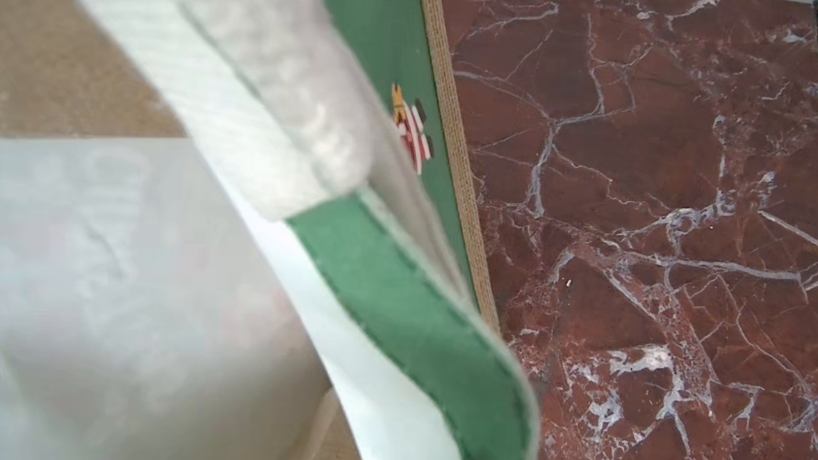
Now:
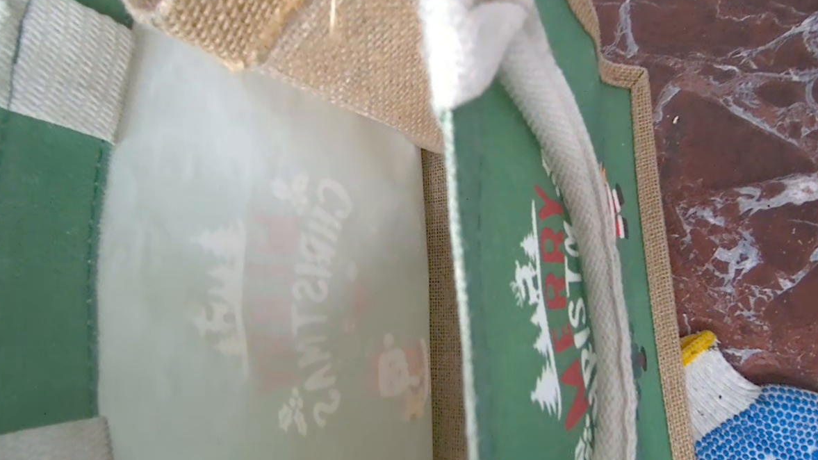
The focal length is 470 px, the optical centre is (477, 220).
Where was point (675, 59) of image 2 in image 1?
[572, 227]
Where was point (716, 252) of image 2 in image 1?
[590, 406]
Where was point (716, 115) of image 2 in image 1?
[599, 284]
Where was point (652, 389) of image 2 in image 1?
out of view
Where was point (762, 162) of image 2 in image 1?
[629, 330]
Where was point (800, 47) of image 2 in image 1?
[663, 236]
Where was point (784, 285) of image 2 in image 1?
[637, 439]
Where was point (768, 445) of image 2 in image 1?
out of view
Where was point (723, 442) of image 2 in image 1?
out of view
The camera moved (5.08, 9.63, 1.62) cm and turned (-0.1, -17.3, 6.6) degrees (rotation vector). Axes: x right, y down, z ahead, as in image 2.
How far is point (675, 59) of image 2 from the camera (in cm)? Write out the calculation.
Match in image 1: (572, 227)
Lens distortion: small, but non-square pixels can throw off triangulation
Depth by eye: about 33.4 cm
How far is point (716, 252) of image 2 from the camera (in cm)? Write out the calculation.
Match in image 1: (590, 406)
Lens distortion: small, but non-square pixels can throw off triangulation
Depth by eye: about 29.9 cm
